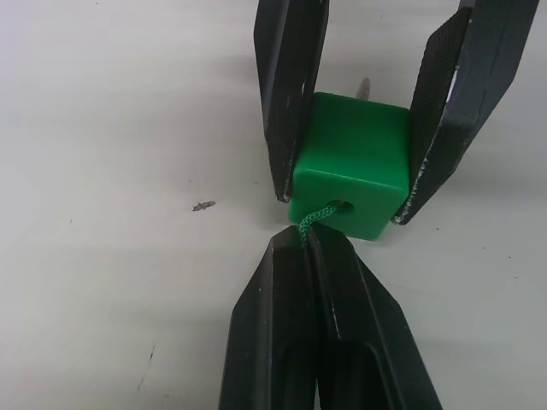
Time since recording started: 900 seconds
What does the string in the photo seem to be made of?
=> It seems to be made of braided or woven fibre.
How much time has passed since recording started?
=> 900 seconds
How far from the surface at x=271, y=28 is the surface at x=142, y=373?
=> 8.8 cm.
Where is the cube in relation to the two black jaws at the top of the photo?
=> The cube is between the two black jaws at the top.
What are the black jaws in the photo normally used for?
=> Gripping and holding objects
What depth would a depth sensor at the camera report for the dark green block seen at x=352, y=166?
=> 7.7 cm.
